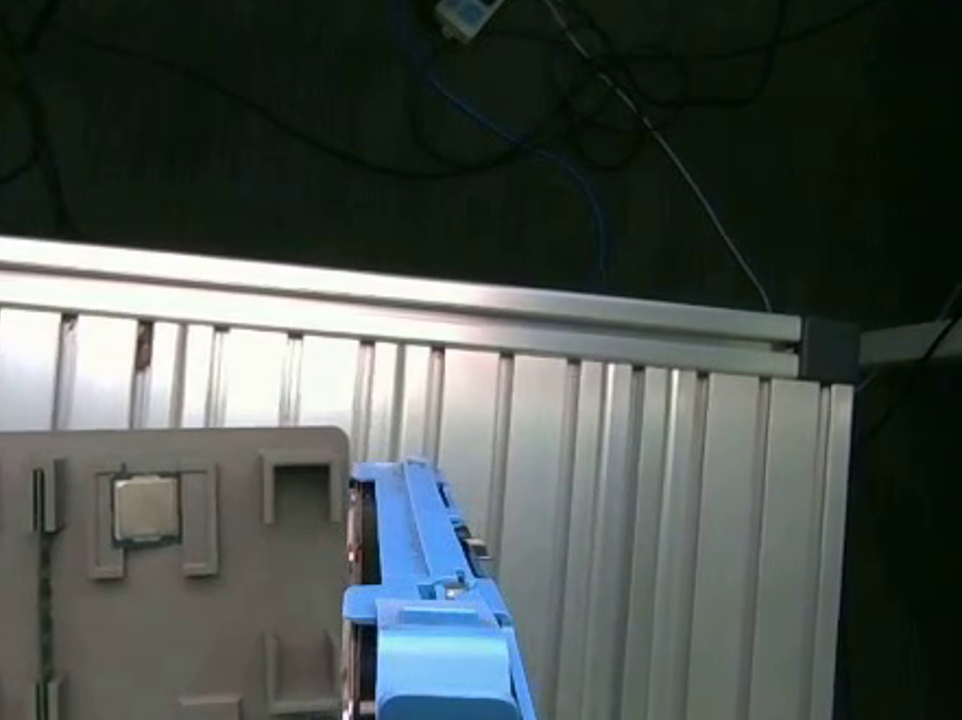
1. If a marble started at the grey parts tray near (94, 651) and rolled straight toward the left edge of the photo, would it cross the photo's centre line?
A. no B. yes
A.
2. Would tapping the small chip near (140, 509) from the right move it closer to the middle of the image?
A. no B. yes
A.
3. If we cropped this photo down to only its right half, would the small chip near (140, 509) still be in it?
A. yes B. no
B.
